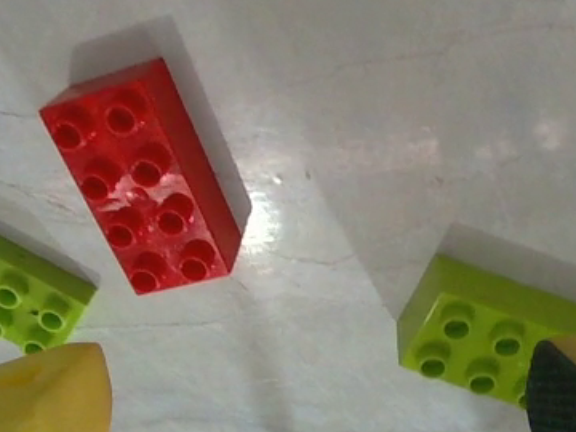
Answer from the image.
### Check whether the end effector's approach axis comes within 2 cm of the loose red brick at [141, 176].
No

